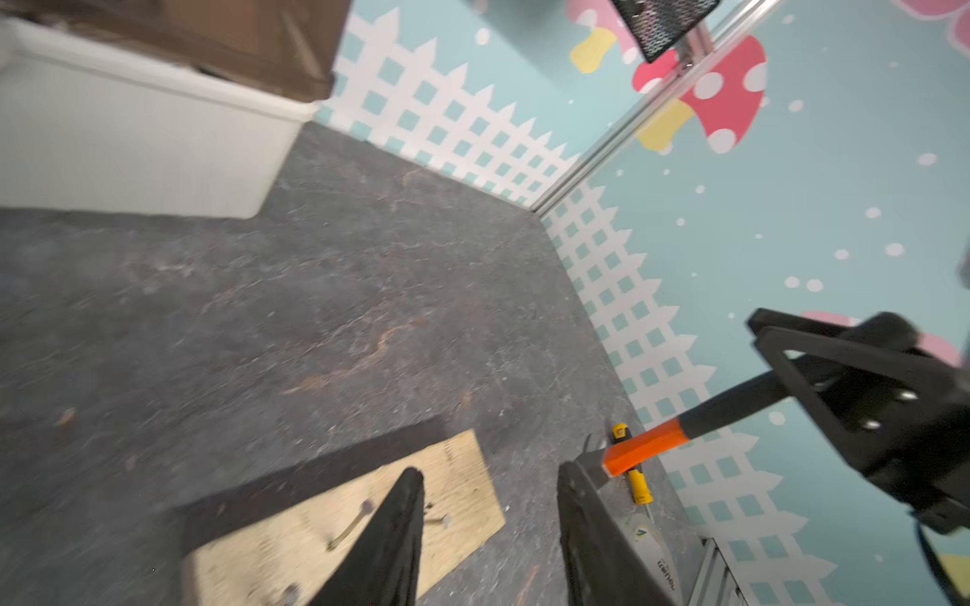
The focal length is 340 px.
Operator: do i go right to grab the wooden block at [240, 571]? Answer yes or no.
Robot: no
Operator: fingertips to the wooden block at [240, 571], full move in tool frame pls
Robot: left by 5.0 inches / down by 4.3 inches / forward by 1.3 inches
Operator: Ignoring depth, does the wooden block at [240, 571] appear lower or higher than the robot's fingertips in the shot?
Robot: lower
